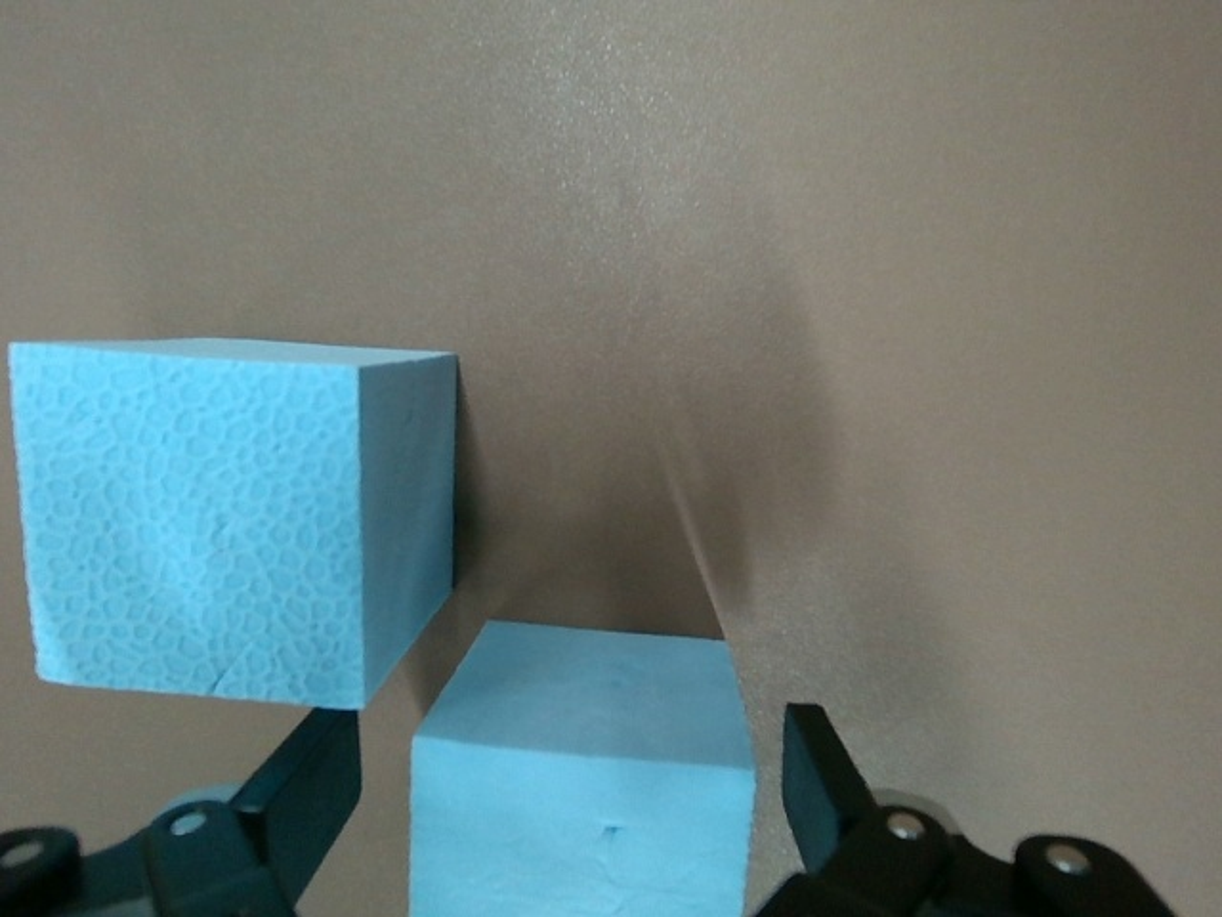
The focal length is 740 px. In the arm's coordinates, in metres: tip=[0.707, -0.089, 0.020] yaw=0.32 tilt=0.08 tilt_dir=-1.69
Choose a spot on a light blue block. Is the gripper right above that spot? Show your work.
Light blue block: pixel (239, 501)
Going straight down, the gripper lands at: (570, 746)
Gap right in the picture ≈ -0.049 m
Gap up in the picture ≈ 0.064 m
Picture right, in the arm's axes = (cos(yaw), sin(yaw)) = (cos(0.32), sin(0.32)) = (0.949, 0.315)
Picture up, in the arm's axes = (-sin(yaw), cos(yaw)) = (-0.315, 0.949)
Move = gap right × picture right + gap up × picture up = -0.049 × (0.949, 0.315) + 0.064 × (-0.315, 0.949) = (-0.067, 0.045) m
Goal = tip + move = (0.707, -0.089) + (-0.067, 0.045) = (0.640, -0.044) m
Distance to move = √((-0.067)² + 0.045²) = 0.081 m
Lined up (within 0.02 m)? 0.081 ≥ 0.02, so no
